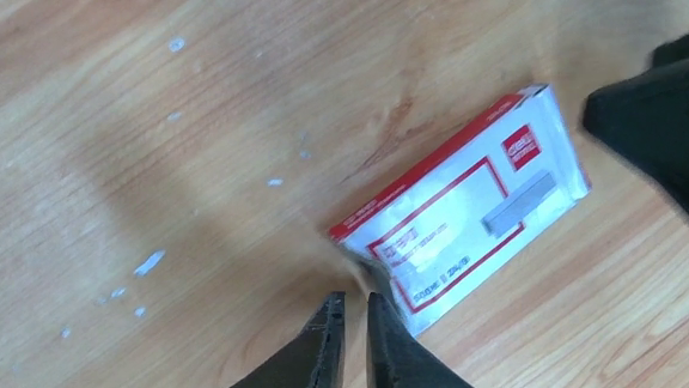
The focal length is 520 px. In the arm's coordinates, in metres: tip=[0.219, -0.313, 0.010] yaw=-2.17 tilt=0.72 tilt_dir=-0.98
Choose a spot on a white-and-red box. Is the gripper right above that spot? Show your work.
White-and-red box: at (449, 222)
Going straight down, the gripper lands at: (348, 297)
Offset right in the image ≈ 0.025 m
Offset up in the image ≈ 0.024 m
Image right, in the arm's axes = (cos(yaw), sin(yaw)) = (cos(-2.17), sin(-2.17)) = (-0.564, -0.826)
Image up, in the arm's axes = (-sin(yaw), cos(yaw)) = (0.826, -0.564)
Move = offset right × image right + offset up × image up = 0.025 × (-0.564, -0.826) + 0.024 × (0.826, -0.564) = (0.006, -0.034) m
Target = tip + move = (0.219, -0.313) + (0.006, -0.034) = (0.225, -0.347) m
Length of the move = √(0.006² + (-0.034)²) = 0.035 m
Lined up (within 0.02 m)? 0.035 ≥ 0.02, so no
